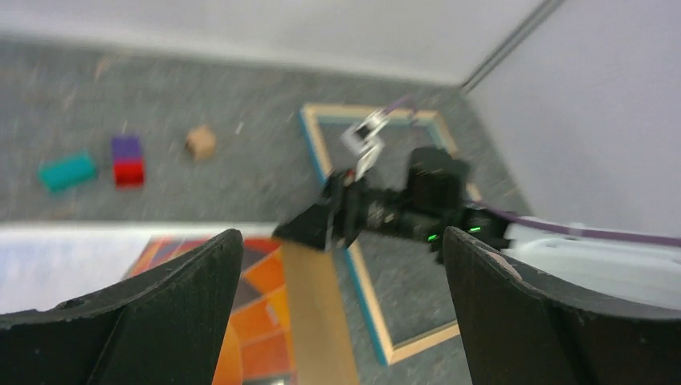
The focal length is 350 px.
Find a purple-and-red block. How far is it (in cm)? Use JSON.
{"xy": [127, 160], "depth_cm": 42.3}
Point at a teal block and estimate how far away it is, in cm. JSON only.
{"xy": [66, 172], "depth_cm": 39.5}
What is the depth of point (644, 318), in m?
0.051
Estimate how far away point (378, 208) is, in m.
0.422
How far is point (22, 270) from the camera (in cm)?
35.2
